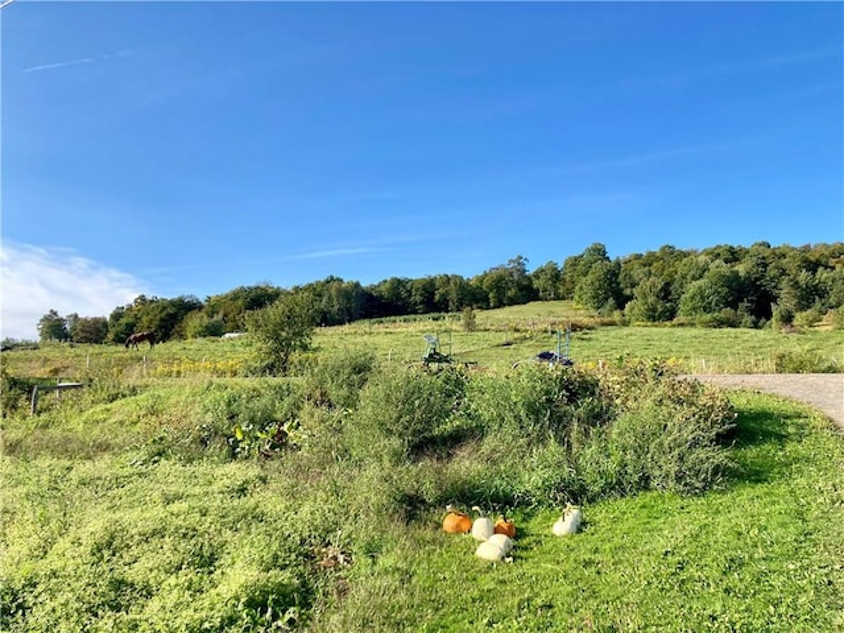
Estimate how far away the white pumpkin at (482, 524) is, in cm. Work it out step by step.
Edge pixels: (479, 507), (477, 541)
True size ≈ 33.6 cm
Apparent size = √((479 - 477)² + (541 - 507)²) = 34 px
Focal length ≈ 520 px
Distance = focal length × true size / apparent size = 520 × 33.6 / 34 = 513.9 cm
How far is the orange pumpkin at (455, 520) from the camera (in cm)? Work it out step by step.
Edge pixels: (442, 522), (472, 522)
True size ≈ 31.4 cm
Apparent size = 472 - 442 = 30 px
Distance = focal length × true size / apparent size = 520 × 31.4 / 30 = 544.3 cm
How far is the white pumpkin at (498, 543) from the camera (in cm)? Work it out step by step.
Edge pixels: (491, 535), (512, 550)
True size ≈ 24.4 cm
Apparent size = √((512 - 491)² + (550 - 535)²) = 26 px
Distance = focal length × true size / apparent size = 520 × 24.4 / 26 = 488.0 cm
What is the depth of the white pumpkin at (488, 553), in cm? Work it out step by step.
Edge pixels: (476, 547), (504, 557)
True size ≈ 27.0 cm
Apparent size = √((504 - 476)² + (557 - 547)²) = 30 px
Distance = focal length × true size / apparent size = 520 × 27.0 / 30 = 468.0 cm
